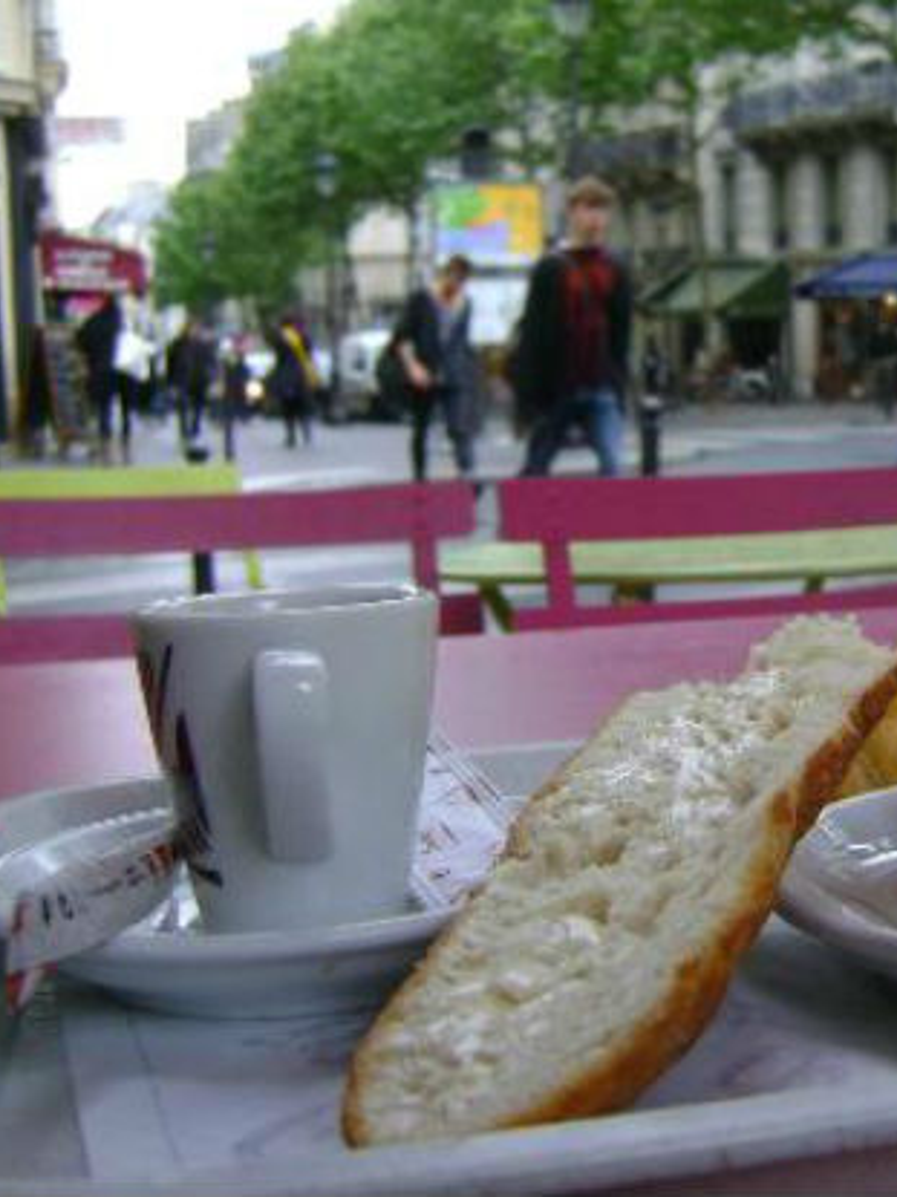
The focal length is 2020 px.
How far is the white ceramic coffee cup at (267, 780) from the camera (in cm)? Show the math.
Endpoints: (289, 589), (289, 929)
Actual size ≈ 14.5 cm
Size in pixels = 929 − 589 = 340 px
Distance from the camera = focal length × actual size / size in pixels = 2020 × 14.5 / 340 = 86.1 cm
